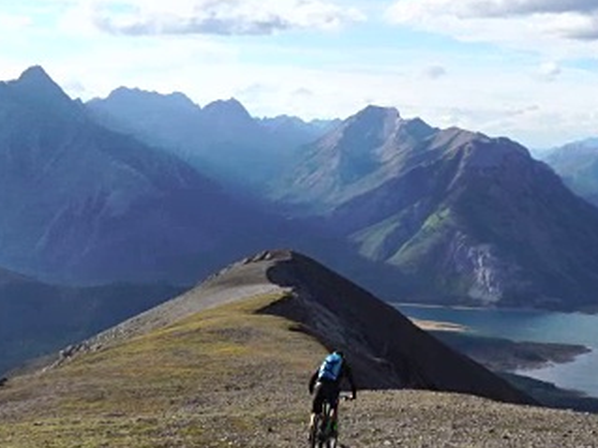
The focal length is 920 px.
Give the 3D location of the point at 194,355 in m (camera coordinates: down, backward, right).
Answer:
(9.93, -70.31, -7.81)

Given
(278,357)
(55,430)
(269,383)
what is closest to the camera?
(55,430)

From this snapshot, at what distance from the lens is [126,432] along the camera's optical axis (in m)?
38.3

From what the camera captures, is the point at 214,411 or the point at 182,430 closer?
the point at 182,430

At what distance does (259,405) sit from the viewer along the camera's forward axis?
154ft

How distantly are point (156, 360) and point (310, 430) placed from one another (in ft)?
119

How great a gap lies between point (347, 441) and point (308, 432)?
8.71 ft

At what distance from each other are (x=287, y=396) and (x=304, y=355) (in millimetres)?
19015

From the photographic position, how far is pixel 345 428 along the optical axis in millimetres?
39073

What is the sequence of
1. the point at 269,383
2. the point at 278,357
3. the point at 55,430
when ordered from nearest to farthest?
the point at 55,430 → the point at 269,383 → the point at 278,357

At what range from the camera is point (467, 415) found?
42.9 metres

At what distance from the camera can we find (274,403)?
155 feet

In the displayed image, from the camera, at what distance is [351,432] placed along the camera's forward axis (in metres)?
37.8

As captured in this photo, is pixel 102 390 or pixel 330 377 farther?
pixel 102 390

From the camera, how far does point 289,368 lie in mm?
61389

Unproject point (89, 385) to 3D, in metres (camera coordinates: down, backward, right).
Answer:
(10.07, -58.78, -12.92)

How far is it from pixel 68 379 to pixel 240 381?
12954 millimetres

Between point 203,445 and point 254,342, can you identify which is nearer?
point 203,445

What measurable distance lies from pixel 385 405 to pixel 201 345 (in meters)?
31.3

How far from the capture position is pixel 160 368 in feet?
213

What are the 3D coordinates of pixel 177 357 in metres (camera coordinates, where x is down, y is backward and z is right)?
(10.07, -70.46, -9.07)

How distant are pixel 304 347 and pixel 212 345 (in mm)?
7305

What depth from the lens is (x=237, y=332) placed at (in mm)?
80220
